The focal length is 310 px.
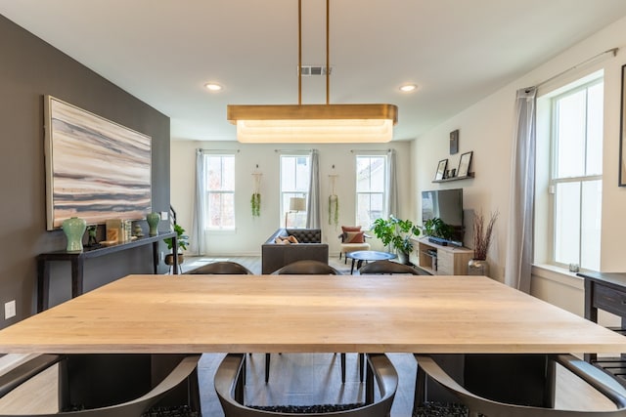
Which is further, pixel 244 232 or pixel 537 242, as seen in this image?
pixel 244 232

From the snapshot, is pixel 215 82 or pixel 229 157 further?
pixel 229 157

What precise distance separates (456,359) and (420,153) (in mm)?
5664

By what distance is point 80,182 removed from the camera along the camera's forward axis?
3.02 meters

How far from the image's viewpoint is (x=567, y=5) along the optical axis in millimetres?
2100

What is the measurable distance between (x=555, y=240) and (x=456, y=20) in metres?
2.43

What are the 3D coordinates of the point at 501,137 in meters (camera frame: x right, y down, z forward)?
(2.29, -0.87, 3.75)

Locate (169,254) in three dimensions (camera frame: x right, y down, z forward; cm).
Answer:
(-229, 74, 493)

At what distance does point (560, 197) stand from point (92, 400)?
401 centimetres

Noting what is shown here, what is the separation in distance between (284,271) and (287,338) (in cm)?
122

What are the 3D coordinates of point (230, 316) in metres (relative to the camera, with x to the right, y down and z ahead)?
(-0.33, 0.43, 1.21)

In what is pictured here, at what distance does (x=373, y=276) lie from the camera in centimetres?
193

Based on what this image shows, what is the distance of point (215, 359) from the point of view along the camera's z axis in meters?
2.50

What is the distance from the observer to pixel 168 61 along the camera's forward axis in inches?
116

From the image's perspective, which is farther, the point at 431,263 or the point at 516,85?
the point at 431,263

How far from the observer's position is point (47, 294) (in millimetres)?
2572

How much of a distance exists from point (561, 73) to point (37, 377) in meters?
4.91

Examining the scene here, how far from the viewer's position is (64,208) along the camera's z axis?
2.81m

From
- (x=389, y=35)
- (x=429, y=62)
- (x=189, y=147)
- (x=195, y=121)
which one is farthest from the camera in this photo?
(x=189, y=147)

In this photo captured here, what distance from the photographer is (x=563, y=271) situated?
2.87m

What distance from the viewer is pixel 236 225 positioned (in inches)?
279

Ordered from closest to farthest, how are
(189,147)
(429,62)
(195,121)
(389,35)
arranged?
1. (389,35)
2. (429,62)
3. (195,121)
4. (189,147)

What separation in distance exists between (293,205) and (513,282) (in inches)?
166
